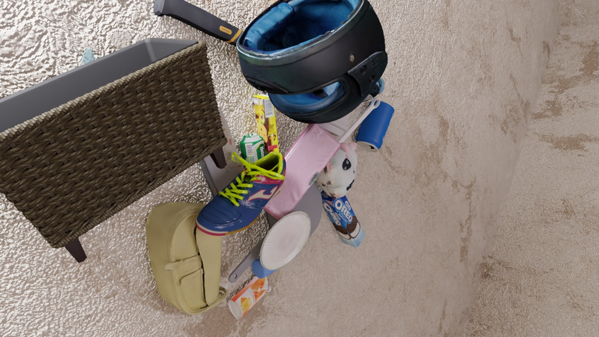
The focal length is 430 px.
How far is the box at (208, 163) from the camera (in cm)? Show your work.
Opposite edges: (219, 108), (214, 195)
Real size ≈ 18.0 cm
Size in the image = √((219 - 214)² + (195 - 108)²) = 87 px
Depth = focal length × real size / size in the image = 430 × 18.0 / 87 = 89.0 cm
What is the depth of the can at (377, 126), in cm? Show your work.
Opposite edges: (383, 101), (365, 149)
Real size ≈ 15.3 cm
Size in the image = √((383 - 365)² + (149 - 101)²) = 51 px
Depth = focal length × real size / size in the image = 430 × 15.3 / 51 = 129.0 cm
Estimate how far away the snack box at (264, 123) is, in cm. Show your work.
Opposite edges: (262, 94), (269, 152)
Real size ≈ 13.1 cm
Size in the image = √((269 - 262)² + (152 - 94)²) = 58 px
Depth = focal length × real size / size in the image = 430 × 13.1 / 58 = 97.1 cm
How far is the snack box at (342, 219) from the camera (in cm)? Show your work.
Opposite edges: (324, 191), (351, 245)
Real size ≈ 17.6 cm
Size in the image = √((351 - 324)² + (245 - 191)²) = 60 px
Depth = focal length × real size / size in the image = 430 × 17.6 / 60 = 126.1 cm
